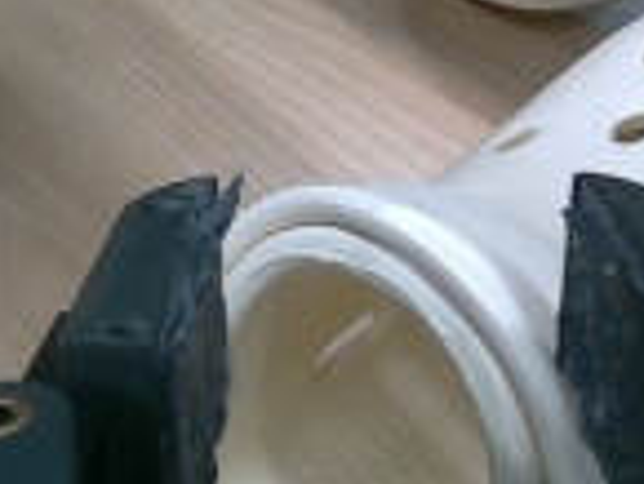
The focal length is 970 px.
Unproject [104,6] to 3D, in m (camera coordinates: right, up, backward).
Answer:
(-0.076, 0.083, -0.336)

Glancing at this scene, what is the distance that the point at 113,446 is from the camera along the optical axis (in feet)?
0.242

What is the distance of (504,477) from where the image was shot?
0.320 ft

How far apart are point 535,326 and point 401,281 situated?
2.2 centimetres

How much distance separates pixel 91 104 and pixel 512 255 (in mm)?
216

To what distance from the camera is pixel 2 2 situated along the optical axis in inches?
13.81

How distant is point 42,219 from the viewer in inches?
11.09

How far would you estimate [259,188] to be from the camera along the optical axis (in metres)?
0.270

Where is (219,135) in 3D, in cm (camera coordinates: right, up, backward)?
(-3.0, 3.2, -28.6)

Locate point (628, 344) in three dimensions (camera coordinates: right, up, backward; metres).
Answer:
(0.027, -0.009, -0.085)

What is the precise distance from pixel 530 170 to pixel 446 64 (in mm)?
122

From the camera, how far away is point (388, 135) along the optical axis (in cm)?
27.1

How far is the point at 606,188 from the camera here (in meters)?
0.099

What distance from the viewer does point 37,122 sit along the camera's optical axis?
12.07 inches

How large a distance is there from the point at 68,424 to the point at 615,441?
0.160 ft

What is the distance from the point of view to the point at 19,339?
25.7cm
